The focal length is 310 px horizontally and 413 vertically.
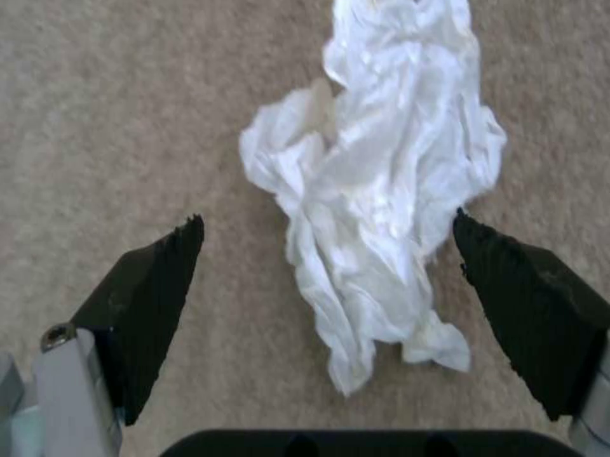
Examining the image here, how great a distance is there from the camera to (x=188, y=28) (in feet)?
0.45

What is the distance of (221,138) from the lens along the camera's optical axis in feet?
0.44

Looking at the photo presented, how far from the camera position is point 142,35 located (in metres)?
0.14

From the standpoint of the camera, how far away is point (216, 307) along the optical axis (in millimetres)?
127

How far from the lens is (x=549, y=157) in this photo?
0.454 ft

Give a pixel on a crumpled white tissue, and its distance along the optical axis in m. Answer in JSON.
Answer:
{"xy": [375, 210], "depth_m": 0.111}

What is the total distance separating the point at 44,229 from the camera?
12.8 centimetres

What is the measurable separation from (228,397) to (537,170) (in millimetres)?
153

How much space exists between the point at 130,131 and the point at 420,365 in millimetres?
144

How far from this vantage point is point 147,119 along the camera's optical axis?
0.13m

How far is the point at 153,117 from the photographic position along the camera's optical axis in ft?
0.44

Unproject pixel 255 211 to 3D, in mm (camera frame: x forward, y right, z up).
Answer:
(132, -22, 6)

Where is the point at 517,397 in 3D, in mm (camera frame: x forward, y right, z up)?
(128, 87, -52)

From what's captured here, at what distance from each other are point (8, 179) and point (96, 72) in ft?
0.16
